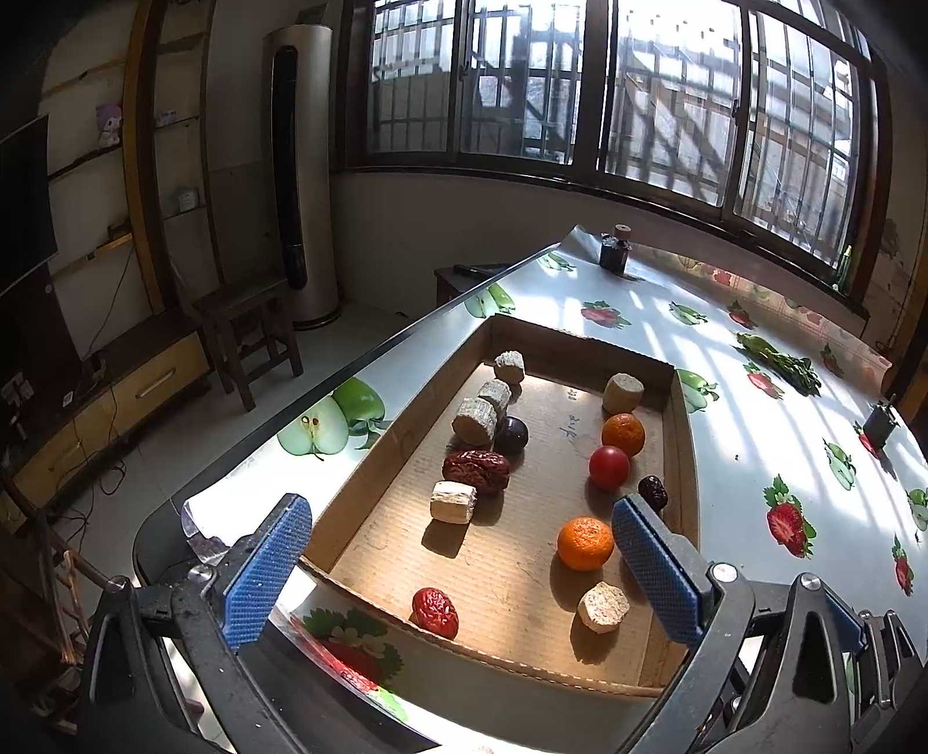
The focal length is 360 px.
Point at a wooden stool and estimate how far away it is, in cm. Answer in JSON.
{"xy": [265, 294], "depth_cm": 123.1}
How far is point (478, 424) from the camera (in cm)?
25.0
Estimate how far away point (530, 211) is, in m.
1.31
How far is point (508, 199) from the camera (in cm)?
132.4
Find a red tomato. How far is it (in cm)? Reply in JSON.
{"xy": [610, 464], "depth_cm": 22.6}
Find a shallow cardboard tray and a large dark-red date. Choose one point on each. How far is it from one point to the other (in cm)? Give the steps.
Shallow cardboard tray: at (375, 546), depth ≈ 19.8 cm
Large dark-red date: at (485, 470), depth ≈ 22.0 cm
Gap across the image ≈ 8.1 cm
Depth gap = 22.0 − 19.8 = 2.2 cm
Distance = √(gap across the image² + depth gap²) = √(8.1² + 2.2²) = 8.4 cm
